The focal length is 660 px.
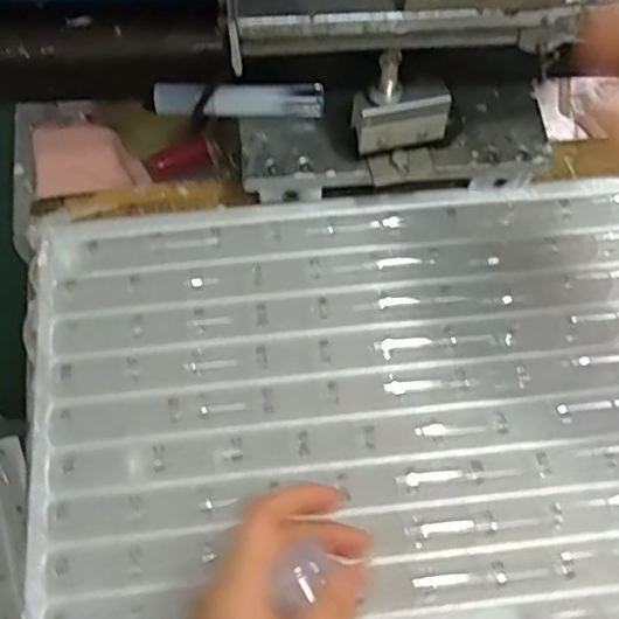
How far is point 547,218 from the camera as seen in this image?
0.426 m

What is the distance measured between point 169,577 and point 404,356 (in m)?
0.179

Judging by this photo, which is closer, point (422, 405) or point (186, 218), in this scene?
point (422, 405)

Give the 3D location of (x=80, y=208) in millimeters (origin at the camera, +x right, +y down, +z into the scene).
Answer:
(-154, -68, 445)

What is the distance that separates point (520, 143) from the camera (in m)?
0.427

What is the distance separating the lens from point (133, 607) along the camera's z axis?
338 millimetres

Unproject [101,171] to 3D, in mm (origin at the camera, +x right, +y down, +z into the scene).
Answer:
(-161, -107, 511)

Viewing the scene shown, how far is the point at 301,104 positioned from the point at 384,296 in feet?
0.441

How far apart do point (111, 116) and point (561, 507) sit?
1.429 ft

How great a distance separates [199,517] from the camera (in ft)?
1.161

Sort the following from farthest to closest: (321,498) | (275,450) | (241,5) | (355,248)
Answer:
(355,248), (275,450), (241,5), (321,498)

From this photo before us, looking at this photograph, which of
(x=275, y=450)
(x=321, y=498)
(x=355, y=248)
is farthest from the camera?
(x=355, y=248)

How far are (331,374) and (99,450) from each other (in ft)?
0.448

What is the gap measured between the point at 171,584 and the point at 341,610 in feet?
0.393

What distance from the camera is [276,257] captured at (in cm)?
41.6

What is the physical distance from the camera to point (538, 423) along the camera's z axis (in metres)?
0.380

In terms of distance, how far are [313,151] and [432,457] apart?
0.203 meters

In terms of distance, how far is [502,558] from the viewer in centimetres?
35.5

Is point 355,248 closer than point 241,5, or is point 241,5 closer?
point 241,5

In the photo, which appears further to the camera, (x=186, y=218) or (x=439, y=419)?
(x=186, y=218)

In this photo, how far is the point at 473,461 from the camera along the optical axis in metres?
0.371

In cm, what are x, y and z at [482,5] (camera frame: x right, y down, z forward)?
(8.4, -14.8, 32.1)

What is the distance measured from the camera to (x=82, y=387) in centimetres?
37.6
